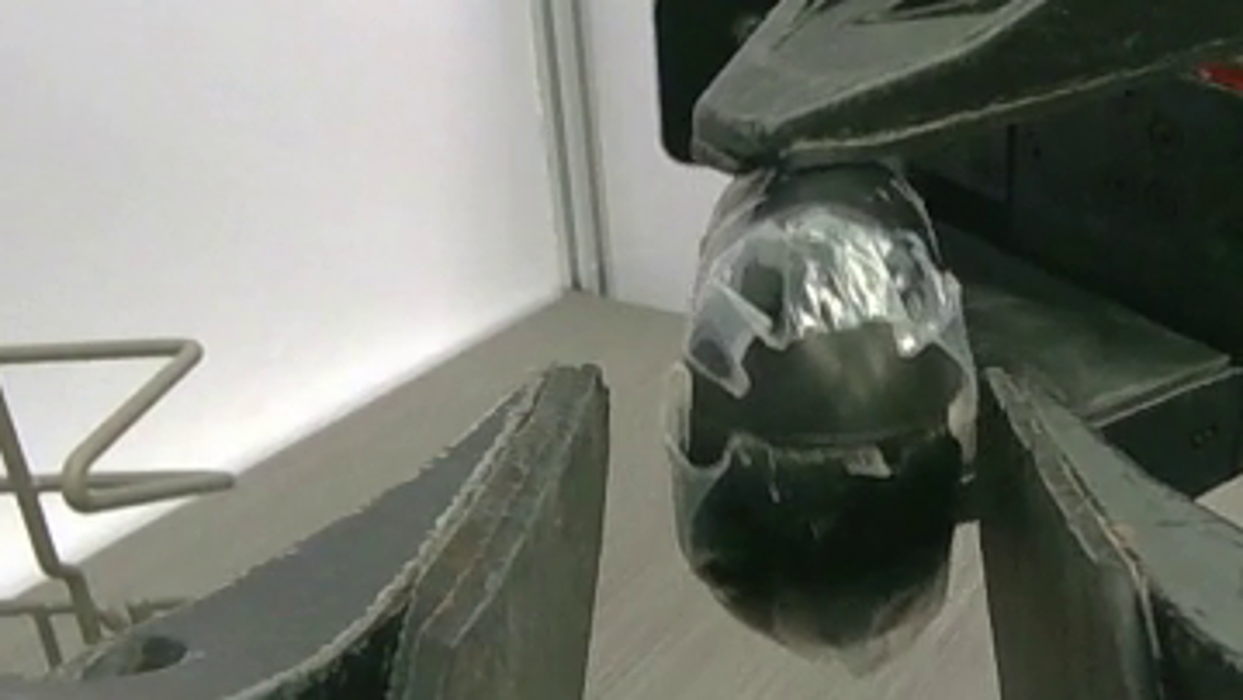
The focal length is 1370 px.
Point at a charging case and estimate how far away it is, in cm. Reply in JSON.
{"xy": [822, 441], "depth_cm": 10.8}
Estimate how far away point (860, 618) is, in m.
0.112
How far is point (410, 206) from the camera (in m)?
0.905
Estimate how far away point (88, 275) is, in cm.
71.4
